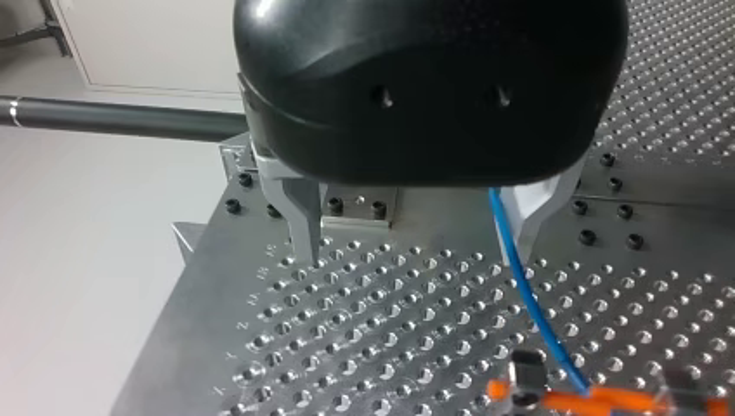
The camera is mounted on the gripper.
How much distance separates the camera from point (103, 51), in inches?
68.4 in.
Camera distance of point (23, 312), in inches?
48.2 in.
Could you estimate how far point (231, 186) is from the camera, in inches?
15.3 in.
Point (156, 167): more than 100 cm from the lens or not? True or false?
True.
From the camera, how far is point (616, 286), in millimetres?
322 mm.
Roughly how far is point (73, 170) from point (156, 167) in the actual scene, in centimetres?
24.7 cm.
